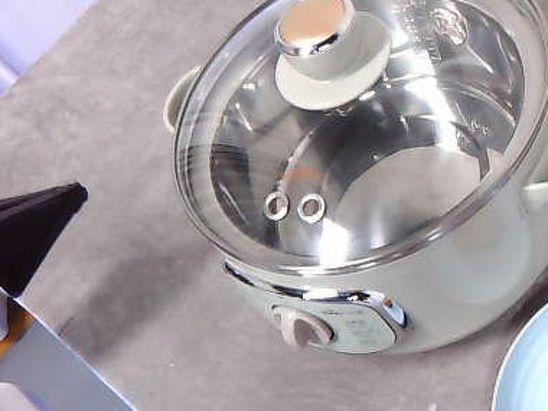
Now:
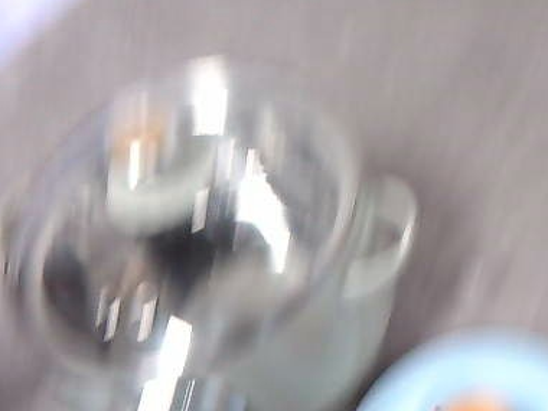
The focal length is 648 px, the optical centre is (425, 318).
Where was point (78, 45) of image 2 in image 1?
out of view
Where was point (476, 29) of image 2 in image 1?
out of view
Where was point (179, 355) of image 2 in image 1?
[347, 257]
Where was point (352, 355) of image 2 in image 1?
[523, 268]
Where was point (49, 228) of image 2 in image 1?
[219, 107]
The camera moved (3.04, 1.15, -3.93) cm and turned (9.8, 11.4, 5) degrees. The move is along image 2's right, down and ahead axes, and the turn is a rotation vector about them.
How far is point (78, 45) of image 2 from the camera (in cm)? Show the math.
In image 1: out of view, so can't triangulate
Depth ≈ 81.6 cm
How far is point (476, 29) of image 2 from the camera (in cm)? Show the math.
In image 1: out of view, so can't triangulate
Depth ≈ 72.0 cm
